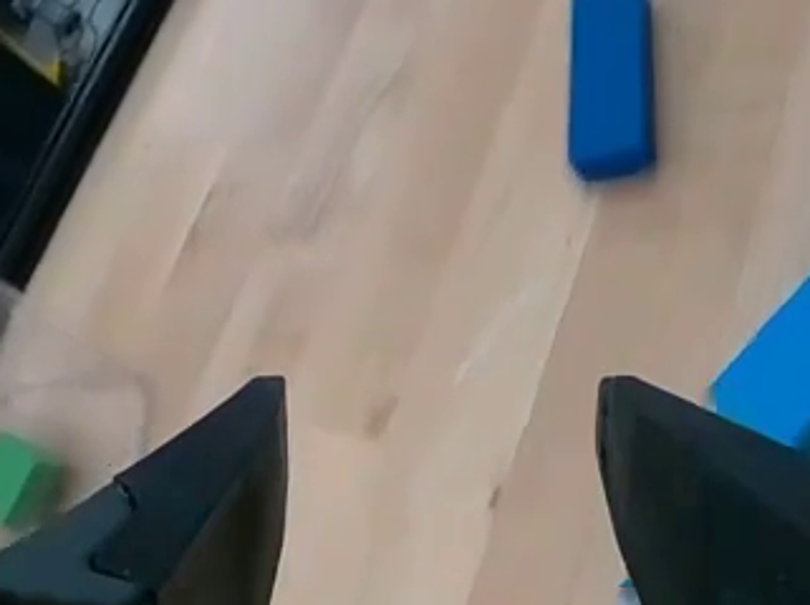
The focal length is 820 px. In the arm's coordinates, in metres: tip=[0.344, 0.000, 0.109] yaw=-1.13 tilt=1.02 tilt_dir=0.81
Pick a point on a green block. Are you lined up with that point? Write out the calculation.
Green block: pixel (18, 472)
Spot straight below the gripper: (660, 598)
Gap right in the picture ≈ -0.237 m
Gap up in the picture ≈ 0.070 m
Picture right, in the arm's axes = (cos(yaw), sin(yaw)) = (cos(-1.13), sin(-1.13)) = (0.427, -0.904)
Picture up, in the arm's axes = (-sin(yaw), cos(yaw)) = (0.904, 0.427)
Move = gap right · picture right + gap up · picture up = -0.237 · (0.427, -0.904) + 0.070 · (0.904, 0.427) = (-0.038, 0.244) m
Goal = tip + move = (0.344, 0.000) + (-0.038, 0.244) = (0.306, 0.244) m
Distance to move = √((-0.038)² + 0.244²) = 0.247 m
Lined up (within 0.02 m)? 0.247 ≥ 0.02, so no
